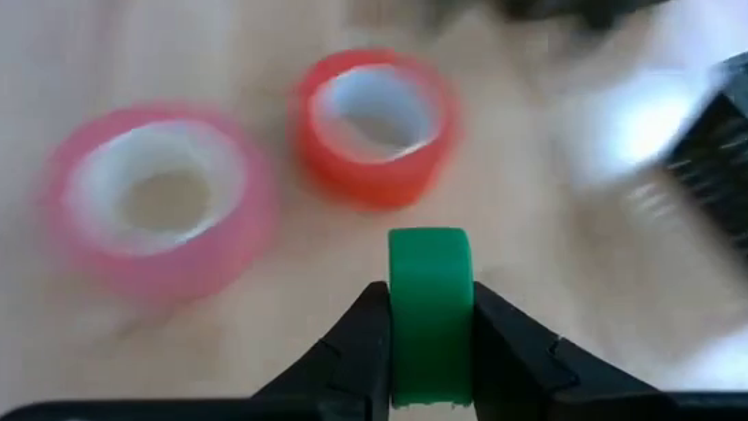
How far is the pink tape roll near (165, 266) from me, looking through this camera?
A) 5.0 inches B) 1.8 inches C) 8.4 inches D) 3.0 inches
A
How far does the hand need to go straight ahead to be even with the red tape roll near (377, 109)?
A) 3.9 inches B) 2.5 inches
A
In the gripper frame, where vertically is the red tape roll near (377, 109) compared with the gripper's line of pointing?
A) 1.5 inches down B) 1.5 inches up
B
